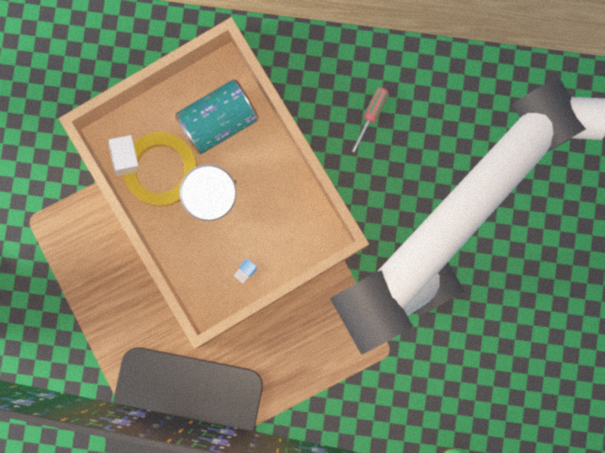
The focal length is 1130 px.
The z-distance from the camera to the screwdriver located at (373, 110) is 1.74 m.
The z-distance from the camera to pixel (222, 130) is 1.70 m.
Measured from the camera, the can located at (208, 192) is 1.68 m away.
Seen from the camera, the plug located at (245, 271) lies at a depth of 1.73 m.
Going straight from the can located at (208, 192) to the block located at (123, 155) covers 0.14 m.
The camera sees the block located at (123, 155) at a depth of 1.68 m.
